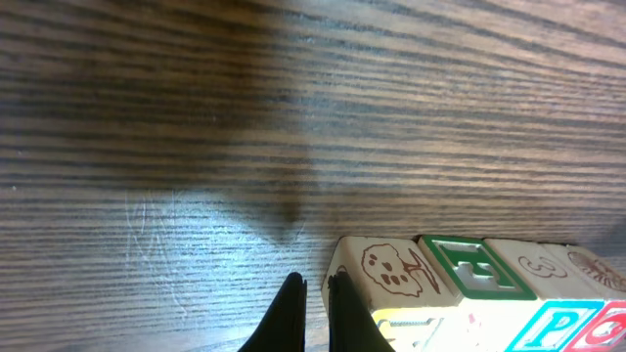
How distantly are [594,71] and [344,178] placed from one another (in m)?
0.084

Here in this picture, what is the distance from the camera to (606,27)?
0.091 m

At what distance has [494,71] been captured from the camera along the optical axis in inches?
3.54

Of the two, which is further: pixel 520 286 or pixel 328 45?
pixel 520 286

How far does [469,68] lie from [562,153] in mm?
56

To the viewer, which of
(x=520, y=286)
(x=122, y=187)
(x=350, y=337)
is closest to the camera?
(x=350, y=337)

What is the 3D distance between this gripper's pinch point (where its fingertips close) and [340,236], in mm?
22

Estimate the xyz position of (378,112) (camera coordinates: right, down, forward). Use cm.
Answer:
(1.8, -1.8, 8.9)

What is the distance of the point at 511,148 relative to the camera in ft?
0.347

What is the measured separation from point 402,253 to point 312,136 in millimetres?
52

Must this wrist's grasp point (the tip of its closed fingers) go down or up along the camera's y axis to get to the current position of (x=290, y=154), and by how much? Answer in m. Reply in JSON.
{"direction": "up", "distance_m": 0.040}

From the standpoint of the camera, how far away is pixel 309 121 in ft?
0.281

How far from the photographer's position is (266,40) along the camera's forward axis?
7.3 cm

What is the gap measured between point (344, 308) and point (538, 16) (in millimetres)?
91

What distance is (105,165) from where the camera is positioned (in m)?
0.080

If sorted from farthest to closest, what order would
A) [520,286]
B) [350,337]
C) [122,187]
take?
[520,286]
[122,187]
[350,337]

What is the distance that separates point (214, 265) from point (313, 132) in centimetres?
5.5

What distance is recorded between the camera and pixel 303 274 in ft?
0.376

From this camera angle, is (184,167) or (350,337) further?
(184,167)

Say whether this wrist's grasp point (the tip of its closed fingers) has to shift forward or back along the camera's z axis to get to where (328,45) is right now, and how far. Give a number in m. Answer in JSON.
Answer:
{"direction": "back", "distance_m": 0.019}

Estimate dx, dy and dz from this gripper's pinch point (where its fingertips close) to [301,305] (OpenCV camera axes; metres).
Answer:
(-0.002, -0.002, -0.018)

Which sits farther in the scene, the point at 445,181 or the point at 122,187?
the point at 445,181

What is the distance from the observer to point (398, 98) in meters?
0.088

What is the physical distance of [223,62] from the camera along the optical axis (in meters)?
0.074

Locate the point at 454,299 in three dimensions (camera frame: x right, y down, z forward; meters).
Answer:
(0.041, 0.036, 0.093)

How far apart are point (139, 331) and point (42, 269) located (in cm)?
3.9

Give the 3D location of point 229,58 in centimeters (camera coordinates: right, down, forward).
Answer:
(-2.0, -2.7, 7.3)
